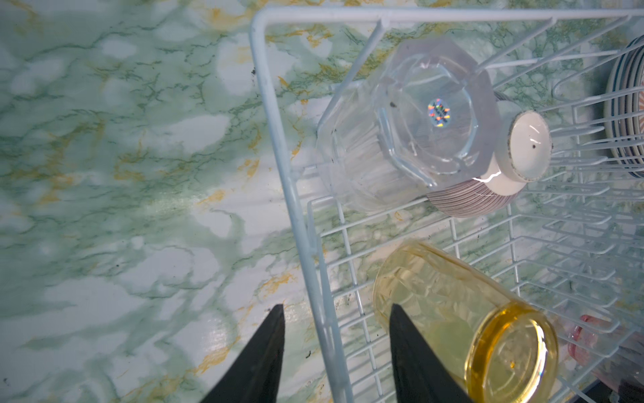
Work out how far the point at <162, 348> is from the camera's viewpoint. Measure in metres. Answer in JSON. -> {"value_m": 0.165}
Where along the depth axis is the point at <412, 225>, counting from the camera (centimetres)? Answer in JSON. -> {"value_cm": 23.6}
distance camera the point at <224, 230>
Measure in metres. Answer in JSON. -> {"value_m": 0.176}
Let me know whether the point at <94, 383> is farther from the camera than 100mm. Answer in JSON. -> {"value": true}
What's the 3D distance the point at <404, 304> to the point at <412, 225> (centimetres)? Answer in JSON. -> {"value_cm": 8.4}
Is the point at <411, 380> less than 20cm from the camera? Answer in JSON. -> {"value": true}
